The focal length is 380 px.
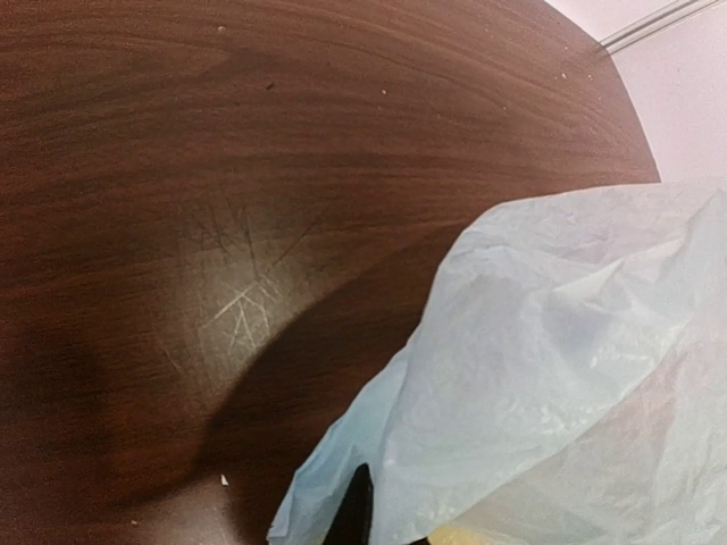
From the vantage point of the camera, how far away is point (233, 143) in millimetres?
146

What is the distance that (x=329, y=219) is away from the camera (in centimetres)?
16.5

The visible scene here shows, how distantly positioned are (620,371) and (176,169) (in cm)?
23.5

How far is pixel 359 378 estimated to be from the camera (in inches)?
6.27

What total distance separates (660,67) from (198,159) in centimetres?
81.6

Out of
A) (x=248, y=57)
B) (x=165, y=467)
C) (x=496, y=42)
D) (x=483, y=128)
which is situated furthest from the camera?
(x=496, y=42)

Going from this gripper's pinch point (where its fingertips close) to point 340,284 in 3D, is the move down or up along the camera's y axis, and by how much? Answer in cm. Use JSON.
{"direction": "up", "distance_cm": 5.3}

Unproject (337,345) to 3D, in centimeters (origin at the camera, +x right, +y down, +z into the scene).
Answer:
(-1.5, 2.6, 15.7)

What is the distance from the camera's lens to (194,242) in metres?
0.13

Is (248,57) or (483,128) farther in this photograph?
(483,128)

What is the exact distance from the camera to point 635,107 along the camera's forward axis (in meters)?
0.55

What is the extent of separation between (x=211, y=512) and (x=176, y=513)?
1.4 centimetres

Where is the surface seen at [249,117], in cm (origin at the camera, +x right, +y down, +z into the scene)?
(-5.4, -7.3, 15.1)

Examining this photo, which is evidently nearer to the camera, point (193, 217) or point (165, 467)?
point (165, 467)

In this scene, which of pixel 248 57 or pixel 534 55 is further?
pixel 534 55

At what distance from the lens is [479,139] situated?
23.5 centimetres

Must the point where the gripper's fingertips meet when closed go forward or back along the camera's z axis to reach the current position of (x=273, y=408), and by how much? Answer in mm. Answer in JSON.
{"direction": "forward", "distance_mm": 44}

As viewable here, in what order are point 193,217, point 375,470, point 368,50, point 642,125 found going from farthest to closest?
point 642,125
point 368,50
point 193,217
point 375,470

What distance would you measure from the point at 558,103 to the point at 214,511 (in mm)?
416

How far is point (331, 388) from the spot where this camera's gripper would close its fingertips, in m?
0.06

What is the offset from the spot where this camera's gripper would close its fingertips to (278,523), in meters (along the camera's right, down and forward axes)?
(-0.038, 0.042, 0.035)

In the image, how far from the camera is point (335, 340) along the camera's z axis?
0.514ft

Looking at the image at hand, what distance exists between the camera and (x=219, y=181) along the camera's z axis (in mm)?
140

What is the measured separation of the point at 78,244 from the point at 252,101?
96 mm

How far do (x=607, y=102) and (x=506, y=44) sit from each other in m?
0.26

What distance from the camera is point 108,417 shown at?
0.10 meters

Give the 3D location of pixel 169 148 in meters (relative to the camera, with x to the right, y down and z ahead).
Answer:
(-0.081, -0.054, 0.131)
